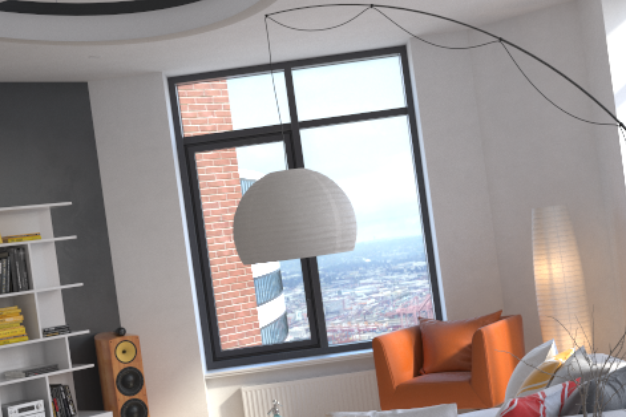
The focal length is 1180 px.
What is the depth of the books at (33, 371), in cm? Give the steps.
Edge pixels: (1, 376), (59, 367)
Actual span ~ 42.0 cm
Span in pixels = sqrt((59 - 1)**2 + (376 - 367)**2) = 59 px
Depth = focal length * actual span / span in pixels = 1180 * 42.0 / 59 = 840.0 cm
